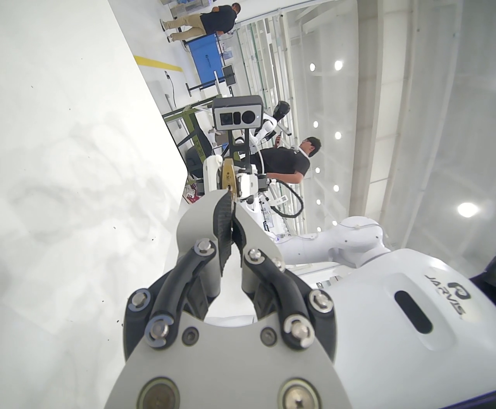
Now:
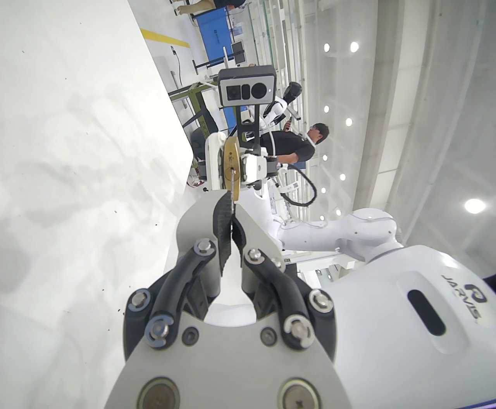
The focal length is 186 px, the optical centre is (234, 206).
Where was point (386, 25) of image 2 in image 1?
[367, 43]
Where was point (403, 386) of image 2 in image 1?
[397, 387]
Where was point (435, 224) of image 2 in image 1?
[430, 230]
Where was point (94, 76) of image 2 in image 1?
[94, 106]
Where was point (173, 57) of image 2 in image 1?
[167, 81]
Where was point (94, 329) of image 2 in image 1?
[94, 339]
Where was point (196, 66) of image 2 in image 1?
[189, 89]
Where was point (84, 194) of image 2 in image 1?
[85, 213]
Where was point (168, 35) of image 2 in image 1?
[162, 61]
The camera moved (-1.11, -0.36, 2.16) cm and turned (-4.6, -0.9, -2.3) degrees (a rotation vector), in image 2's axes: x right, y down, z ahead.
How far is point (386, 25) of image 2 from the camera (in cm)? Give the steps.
Match in image 1: (367, 43)
Lens distortion: too large to triangulate
Depth by eye ≈ 260.1 cm
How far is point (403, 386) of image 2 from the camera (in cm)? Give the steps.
Match in image 1: (397, 387)
Lens distortion: too large to triangulate
Depth by eye ≈ 21.6 cm
